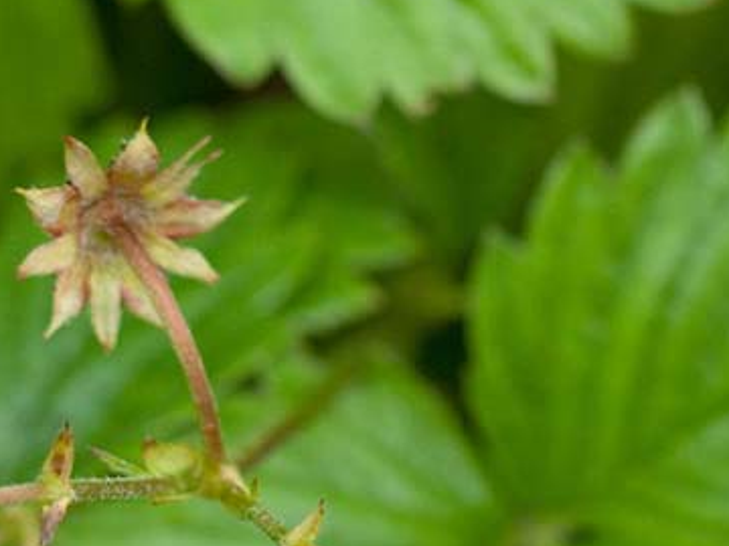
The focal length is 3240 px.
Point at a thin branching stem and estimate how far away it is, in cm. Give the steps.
Location: (179, 342)
Edges: (128, 225), (227, 462)
Apparent span = sqrt((227 - 128)^2 + (462 - 225)^2) = 257 px
True span: about 1.5 cm
Distance = focal length * true span / apparent span = 3240 * 1.5 / 257 = 18.9 cm
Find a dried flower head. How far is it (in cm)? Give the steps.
Location: (120, 231)
Edges: (47, 332), (205, 140)
Apparent span = sqrt((205 - 47)^2 + (332 - 140)^2) = 249 px
True span: about 1.5 cm
Distance = focal length * true span / apparent span = 3240 * 1.5 / 249 = 19.5 cm
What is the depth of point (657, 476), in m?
0.24
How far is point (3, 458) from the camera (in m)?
0.25
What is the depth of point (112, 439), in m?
0.24
